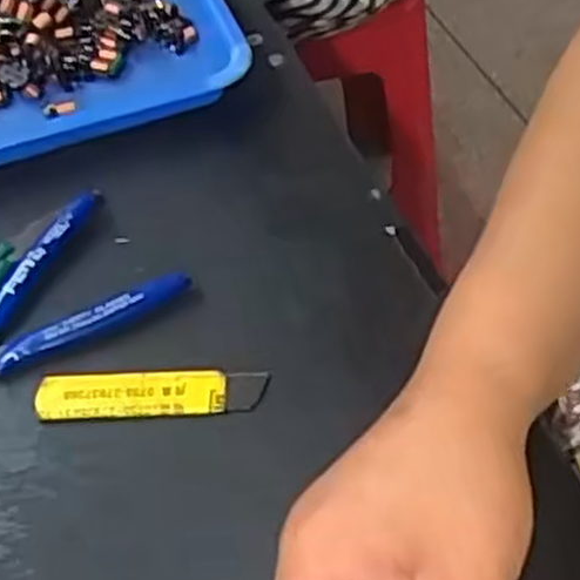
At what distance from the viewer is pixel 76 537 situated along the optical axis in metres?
0.36

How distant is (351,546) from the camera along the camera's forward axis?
0.27m

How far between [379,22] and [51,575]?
70.6 centimetres

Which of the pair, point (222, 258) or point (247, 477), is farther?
point (222, 258)

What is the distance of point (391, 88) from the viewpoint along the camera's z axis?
1.00 m

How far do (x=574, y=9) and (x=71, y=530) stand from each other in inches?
61.64

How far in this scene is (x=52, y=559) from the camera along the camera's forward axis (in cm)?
35.1

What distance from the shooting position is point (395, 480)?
0.27 meters

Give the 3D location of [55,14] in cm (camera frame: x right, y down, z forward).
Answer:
(-13.5, -15.9, 51.8)

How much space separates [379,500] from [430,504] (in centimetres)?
1.5

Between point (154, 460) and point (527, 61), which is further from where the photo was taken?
point (527, 61)

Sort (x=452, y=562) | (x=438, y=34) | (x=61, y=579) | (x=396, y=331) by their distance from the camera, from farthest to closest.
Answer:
(x=438, y=34) > (x=396, y=331) > (x=61, y=579) > (x=452, y=562)

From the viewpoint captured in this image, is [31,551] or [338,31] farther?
[338,31]

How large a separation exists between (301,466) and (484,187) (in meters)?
1.08

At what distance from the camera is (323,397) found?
38.7 cm

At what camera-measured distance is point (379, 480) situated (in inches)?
10.82

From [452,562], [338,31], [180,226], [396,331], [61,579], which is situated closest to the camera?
[452,562]

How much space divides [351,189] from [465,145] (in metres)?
0.98

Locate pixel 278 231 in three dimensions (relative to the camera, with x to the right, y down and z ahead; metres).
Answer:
(-0.006, -0.029, 0.447)

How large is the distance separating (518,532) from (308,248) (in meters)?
0.20

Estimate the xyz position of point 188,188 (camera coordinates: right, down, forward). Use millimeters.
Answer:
(-52, -52, 465)

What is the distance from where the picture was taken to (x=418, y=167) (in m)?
1.10

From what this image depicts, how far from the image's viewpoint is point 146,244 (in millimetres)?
443
